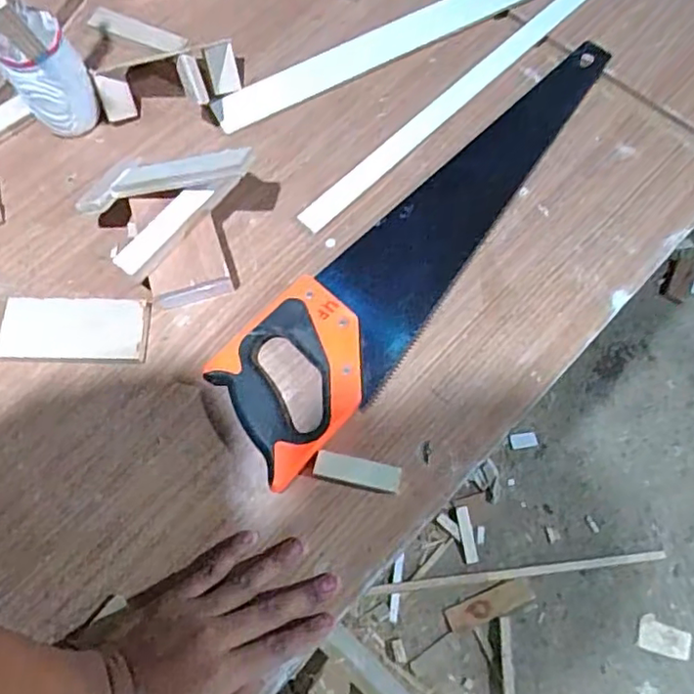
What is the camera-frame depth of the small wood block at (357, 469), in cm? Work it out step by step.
Edges: (314, 462), (400, 482)
Actual size parallel to the image plane ≈ 6.9 cm
Size in the image = √((400 - 314)² + (482 - 462)²) = 88 px
Focal length ≈ 620 px
Distance = focal length · actual size / size in the image = 620 · 6.9 / 88 = 48.6 cm
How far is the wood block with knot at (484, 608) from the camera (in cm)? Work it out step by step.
Edges: (446, 624), (531, 587)
Actual size parallel to the image plane ≈ 17.0 cm
Size in the image = √((531 - 446)² + (624 - 587)²) = 93 px
Distance = focal length · actual size / size in the image = 620 · 17.0 / 93 = 113.3 cm
